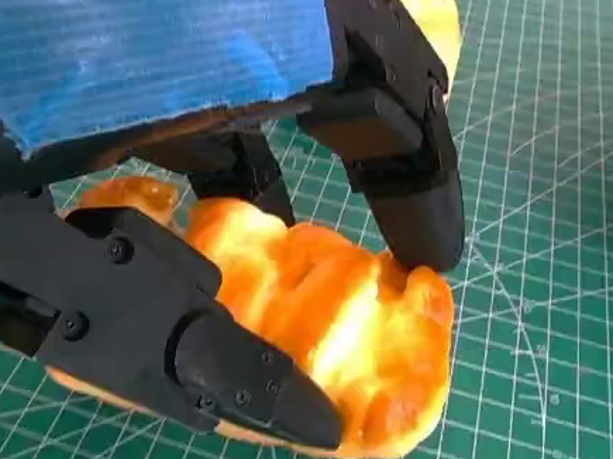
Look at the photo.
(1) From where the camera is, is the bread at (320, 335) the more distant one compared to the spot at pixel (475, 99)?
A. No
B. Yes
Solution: A
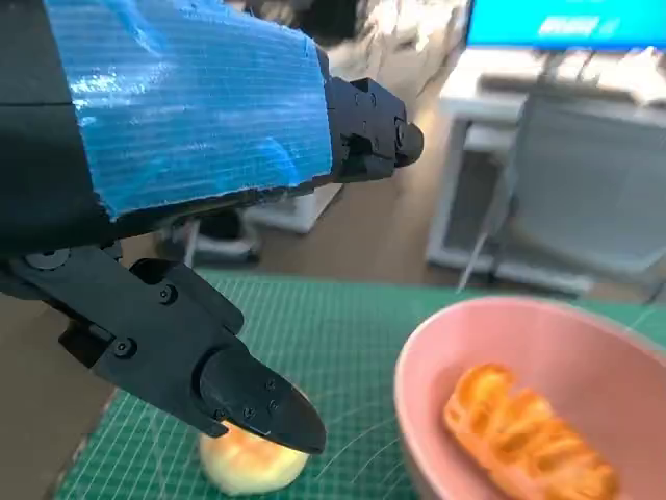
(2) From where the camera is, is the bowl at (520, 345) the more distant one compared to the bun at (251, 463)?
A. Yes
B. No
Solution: A
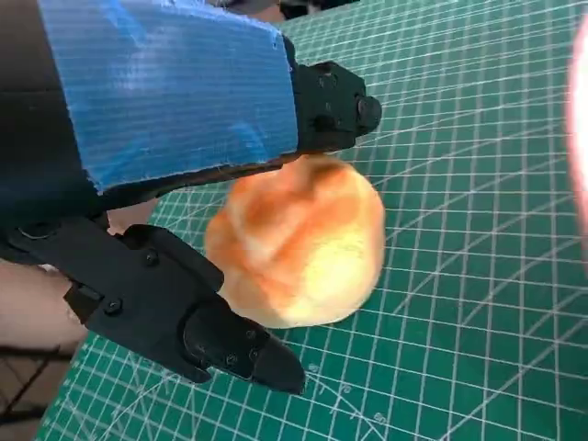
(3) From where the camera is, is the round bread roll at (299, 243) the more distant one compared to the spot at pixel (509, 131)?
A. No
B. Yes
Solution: A
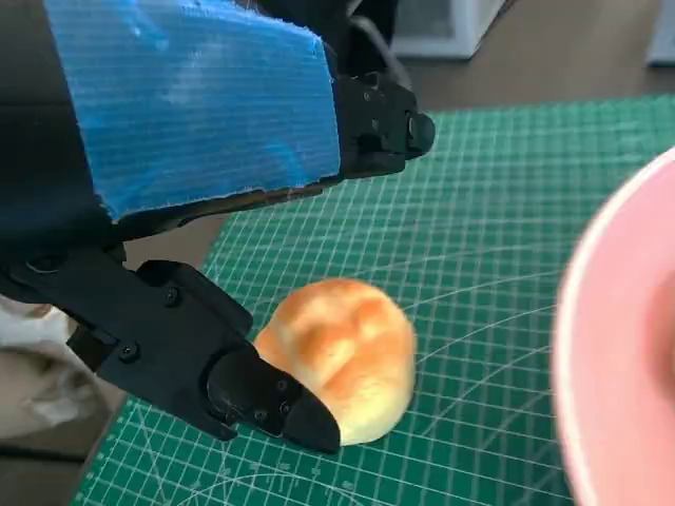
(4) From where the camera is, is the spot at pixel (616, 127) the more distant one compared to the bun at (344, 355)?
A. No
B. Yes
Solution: B
